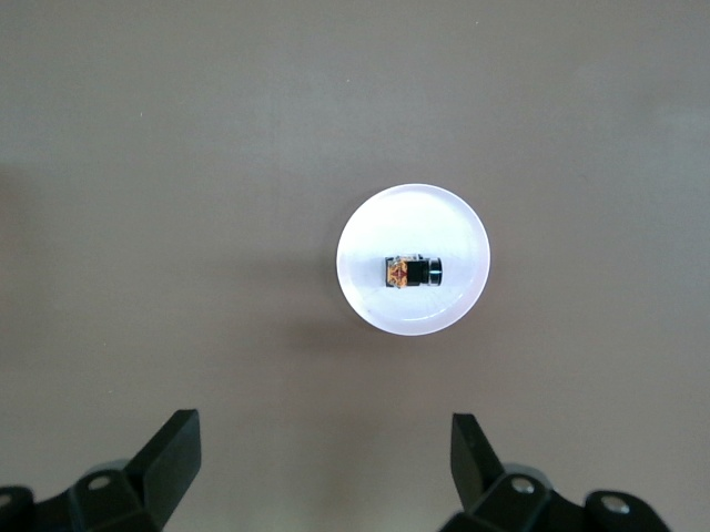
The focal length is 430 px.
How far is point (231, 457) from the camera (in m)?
0.57
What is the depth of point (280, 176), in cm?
51.1
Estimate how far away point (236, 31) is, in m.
0.48
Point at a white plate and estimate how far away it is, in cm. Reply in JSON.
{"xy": [407, 218], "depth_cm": 52.1}
